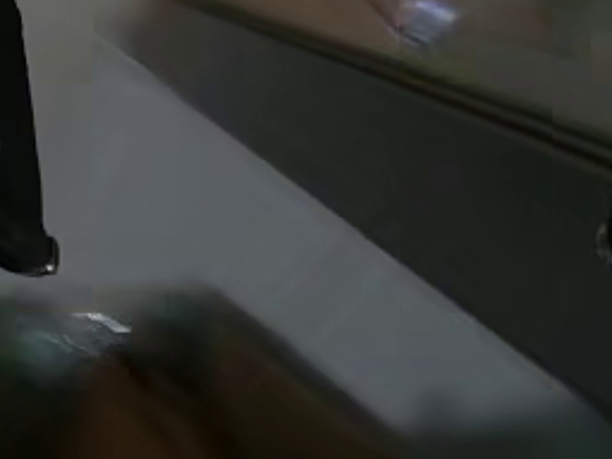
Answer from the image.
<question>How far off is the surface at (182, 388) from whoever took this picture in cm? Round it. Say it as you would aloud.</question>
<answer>ninety-two centimetres</answer>
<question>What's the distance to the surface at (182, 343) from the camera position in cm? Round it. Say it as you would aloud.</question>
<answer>one hundred centimetres</answer>
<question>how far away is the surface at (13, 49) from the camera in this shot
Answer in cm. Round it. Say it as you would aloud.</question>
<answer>ten centimetres</answer>
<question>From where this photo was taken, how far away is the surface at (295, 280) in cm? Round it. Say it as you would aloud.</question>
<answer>one hundred centimetres</answer>
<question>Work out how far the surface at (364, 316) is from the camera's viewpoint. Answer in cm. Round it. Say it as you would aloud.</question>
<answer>one hundred five centimetres</answer>
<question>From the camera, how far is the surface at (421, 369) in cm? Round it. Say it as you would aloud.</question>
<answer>one hundred eleven centimetres</answer>
